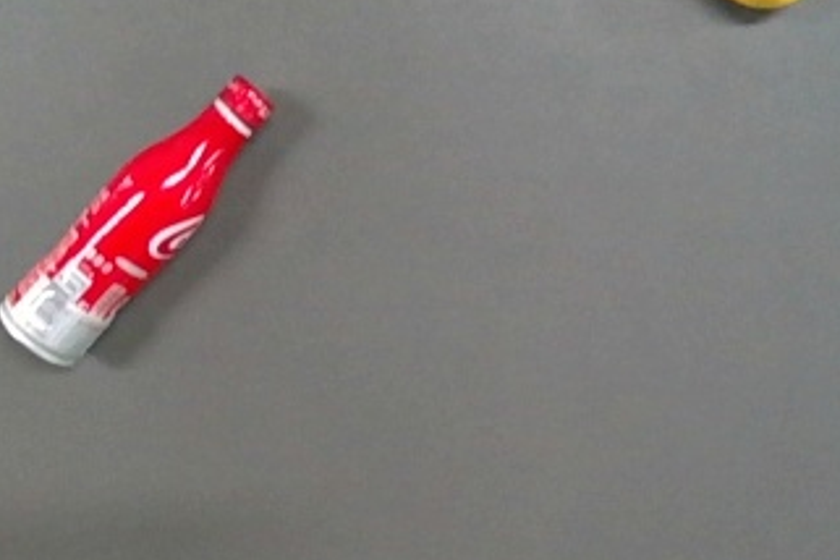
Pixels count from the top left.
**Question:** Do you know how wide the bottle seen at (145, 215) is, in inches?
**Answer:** about 2.1 in

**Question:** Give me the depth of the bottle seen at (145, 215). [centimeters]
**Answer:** about 53.7 cm

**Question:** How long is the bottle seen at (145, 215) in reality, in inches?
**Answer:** about 7.5 in

